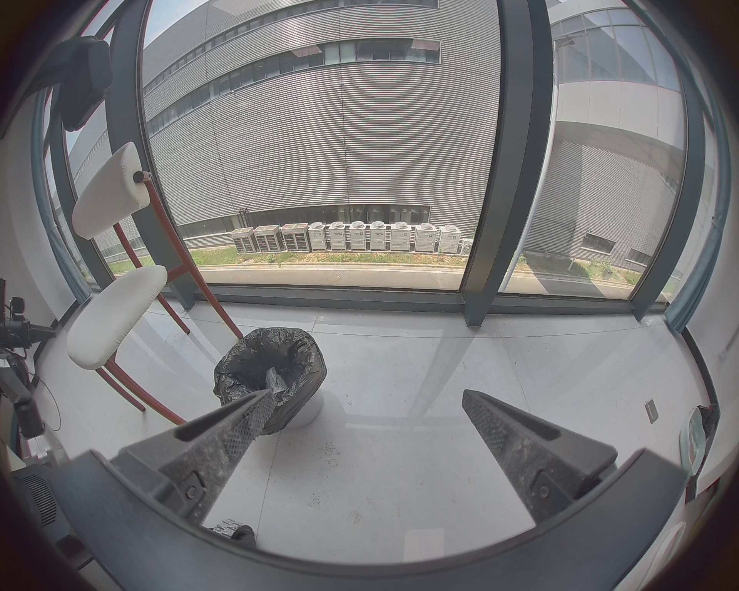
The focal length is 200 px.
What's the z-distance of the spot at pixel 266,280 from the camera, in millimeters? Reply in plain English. The range from the camera to the spot at pixel 266,280 is 935 mm.
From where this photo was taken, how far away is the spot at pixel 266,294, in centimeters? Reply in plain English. Along the camera's viewing axis, the spot at pixel 266,294 is 90.7 cm out.
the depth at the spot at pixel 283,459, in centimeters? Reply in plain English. Looking through the camera, the spot at pixel 283,459 is about 43.6 cm away.
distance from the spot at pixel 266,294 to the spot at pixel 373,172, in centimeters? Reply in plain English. The distance of the spot at pixel 266,294 from the spot at pixel 373,172 is about 72.0 cm.
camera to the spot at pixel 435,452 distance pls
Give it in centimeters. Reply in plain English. Looking through the camera, the spot at pixel 435,452 is about 44.8 cm away.
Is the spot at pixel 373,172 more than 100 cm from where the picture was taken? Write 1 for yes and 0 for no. 0
